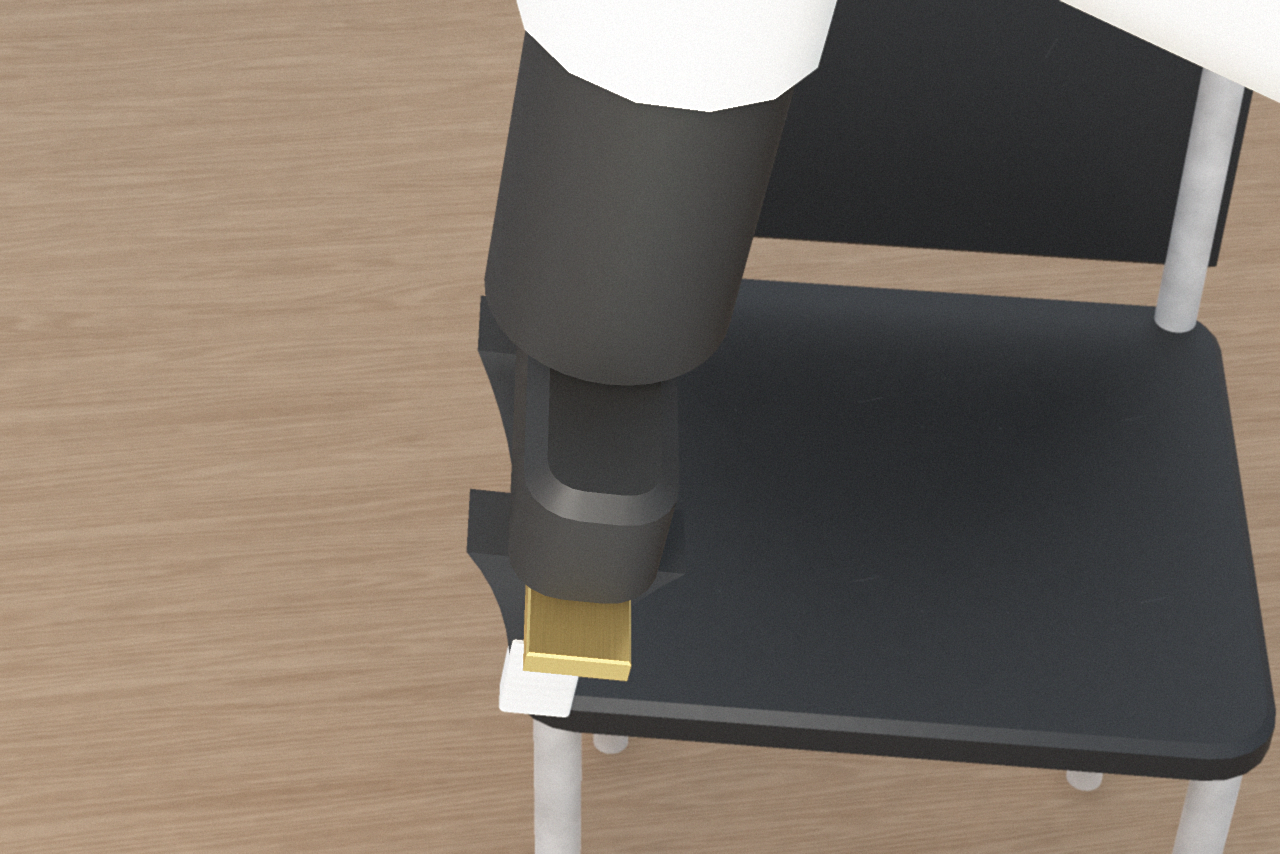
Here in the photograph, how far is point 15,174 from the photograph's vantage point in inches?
102.50

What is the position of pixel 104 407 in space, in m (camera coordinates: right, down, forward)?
(-0.499, -0.018, 2.313)

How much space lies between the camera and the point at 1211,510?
5.044ft

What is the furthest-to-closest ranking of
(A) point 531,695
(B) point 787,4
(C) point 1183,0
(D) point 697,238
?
(A) point 531,695, (D) point 697,238, (B) point 787,4, (C) point 1183,0

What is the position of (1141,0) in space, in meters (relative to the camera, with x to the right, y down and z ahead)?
(0.060, -0.051, 0.299)

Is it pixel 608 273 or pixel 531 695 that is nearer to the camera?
pixel 608 273

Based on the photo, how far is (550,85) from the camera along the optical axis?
0.431 m

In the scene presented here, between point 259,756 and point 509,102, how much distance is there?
98.6 cm

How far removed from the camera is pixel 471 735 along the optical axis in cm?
200.3

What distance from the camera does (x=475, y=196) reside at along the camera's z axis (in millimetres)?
2590

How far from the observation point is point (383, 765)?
197.7 centimetres

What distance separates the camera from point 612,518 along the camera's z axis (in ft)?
1.506

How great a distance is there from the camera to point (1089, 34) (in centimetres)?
155.1

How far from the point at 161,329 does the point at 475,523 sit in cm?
195.9

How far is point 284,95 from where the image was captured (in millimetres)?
2732

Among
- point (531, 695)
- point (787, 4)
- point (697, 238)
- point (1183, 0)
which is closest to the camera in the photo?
point (1183, 0)

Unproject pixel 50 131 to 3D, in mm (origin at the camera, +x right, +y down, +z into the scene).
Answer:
(-634, -318, 2668)

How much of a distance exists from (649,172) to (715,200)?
15 millimetres

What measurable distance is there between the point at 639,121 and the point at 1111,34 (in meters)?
1.180

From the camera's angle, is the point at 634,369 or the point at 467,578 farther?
the point at 467,578

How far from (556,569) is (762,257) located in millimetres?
2062

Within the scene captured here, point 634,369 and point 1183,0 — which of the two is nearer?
point 1183,0

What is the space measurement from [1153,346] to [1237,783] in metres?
0.361
